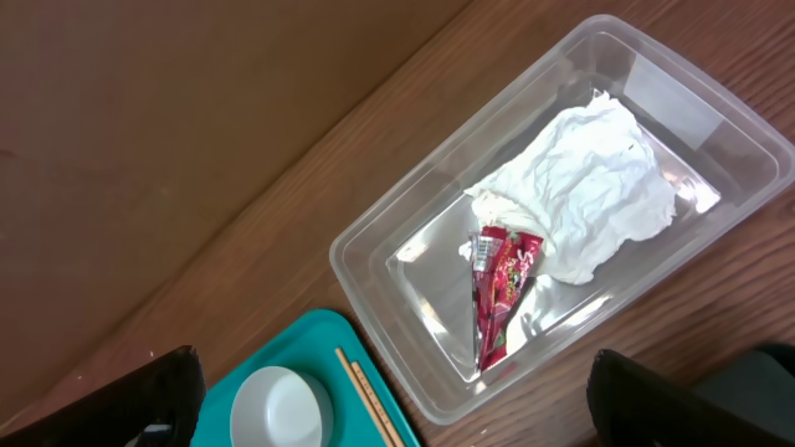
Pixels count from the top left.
(1) Does the wrapper near [504, 286] appear on the left or right relative to the tool tip?
Solution: right
(2) What depth does the camera see the wrapper near [504, 286] at? Use cm.
Solution: around 35.9 cm
